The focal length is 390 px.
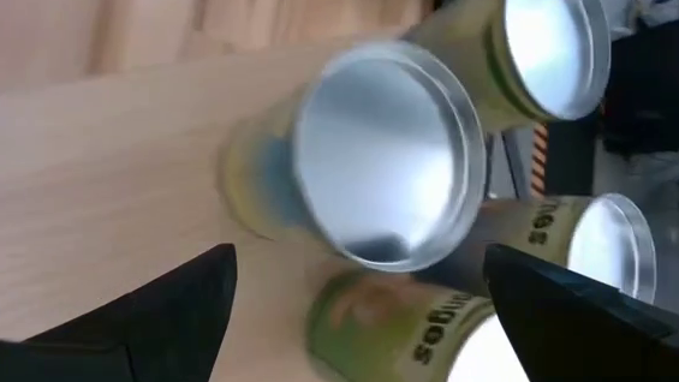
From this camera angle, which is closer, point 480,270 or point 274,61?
point 480,270

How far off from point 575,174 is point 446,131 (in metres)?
2.17

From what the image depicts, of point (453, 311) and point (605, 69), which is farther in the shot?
point (605, 69)

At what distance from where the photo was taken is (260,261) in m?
0.20

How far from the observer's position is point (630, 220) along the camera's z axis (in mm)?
177

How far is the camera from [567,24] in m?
0.17

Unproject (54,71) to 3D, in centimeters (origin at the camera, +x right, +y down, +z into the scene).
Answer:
(-20.8, -8.7, 27.7)

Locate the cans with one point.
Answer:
(359, 255)

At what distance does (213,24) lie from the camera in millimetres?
333

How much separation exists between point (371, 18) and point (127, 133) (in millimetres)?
319

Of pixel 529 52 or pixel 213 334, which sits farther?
pixel 529 52

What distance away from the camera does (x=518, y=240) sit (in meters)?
0.17

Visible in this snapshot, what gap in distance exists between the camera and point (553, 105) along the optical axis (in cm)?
15.9

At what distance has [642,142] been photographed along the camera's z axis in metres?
2.00

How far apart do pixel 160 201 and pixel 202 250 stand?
30mm

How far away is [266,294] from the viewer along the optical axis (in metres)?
0.20

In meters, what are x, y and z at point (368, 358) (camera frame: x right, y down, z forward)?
(0.011, 0.067, 0.156)

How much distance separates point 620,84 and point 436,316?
94.30 inches
